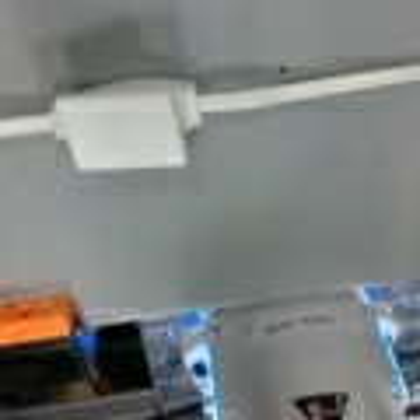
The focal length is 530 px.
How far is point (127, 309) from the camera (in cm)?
28.7
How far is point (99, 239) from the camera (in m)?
0.258
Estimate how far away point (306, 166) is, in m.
0.245
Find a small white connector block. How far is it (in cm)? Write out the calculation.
Pixel: (134, 124)
Edges: (57, 126), (194, 126)
Size in pixels = 194 - 57 = 137 px
Real size ~ 5.2 cm
Depth = focal length * real size / size in pixels = 530 * 5.2 / 137 = 20.1 cm
